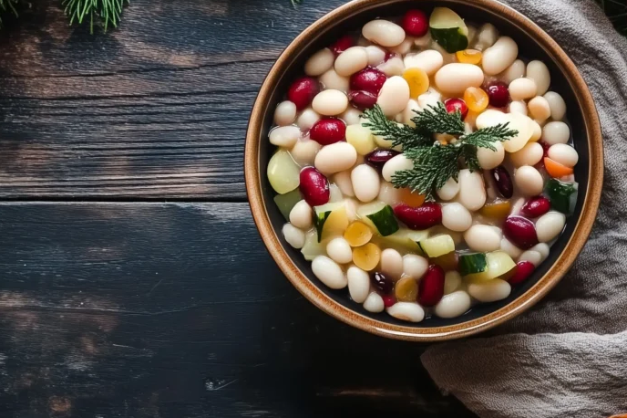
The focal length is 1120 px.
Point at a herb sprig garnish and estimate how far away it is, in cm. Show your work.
Position in the image: (432, 149)
Endpoints: (361, 122), (518, 133)
Apparent size = sqrt((518 - 361)**2 + (133 - 122)**2) = 157 px
True size ~ 7.2 cm
Distance = focal length * true size / apparent size = 1120 * 7.2 / 157 = 51.4 cm
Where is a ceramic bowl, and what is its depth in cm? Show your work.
Position in the image: (529, 50)
Endpoints: (244, 157), (602, 160)
Apparent size = sqrt((602 - 244)**2 + (160 - 157)**2) = 358 px
True size ~ 16.9 cm
Distance = focal length * true size / apparent size = 1120 * 16.9 / 358 = 52.9 cm
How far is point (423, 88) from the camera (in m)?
0.53
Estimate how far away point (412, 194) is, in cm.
52.8
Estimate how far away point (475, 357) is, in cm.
55.9
